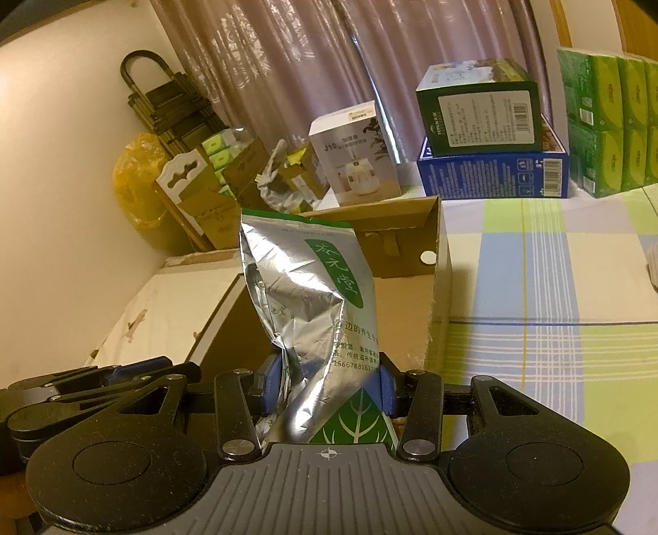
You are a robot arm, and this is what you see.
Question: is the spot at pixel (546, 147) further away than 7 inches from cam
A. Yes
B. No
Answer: A.

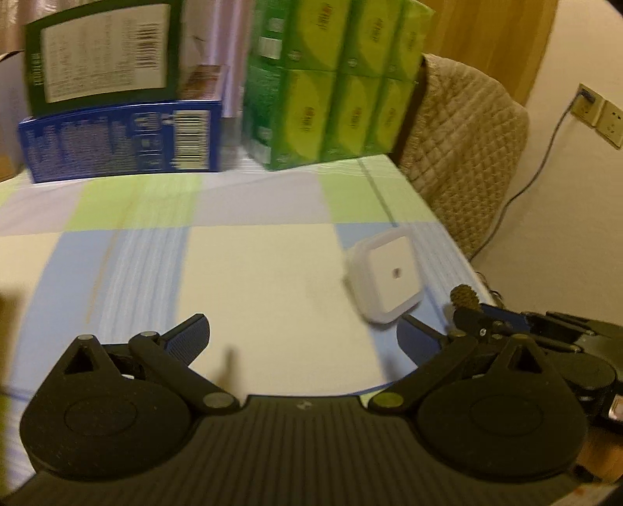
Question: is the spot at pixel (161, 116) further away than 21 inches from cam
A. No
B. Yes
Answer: A.

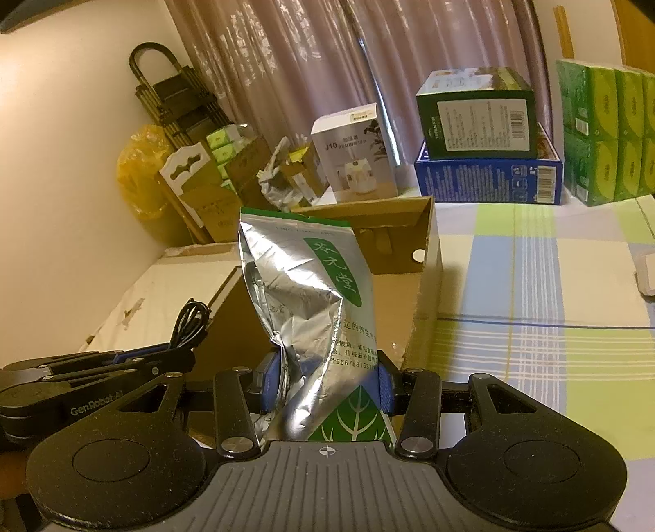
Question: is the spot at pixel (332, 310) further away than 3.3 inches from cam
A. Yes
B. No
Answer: A.

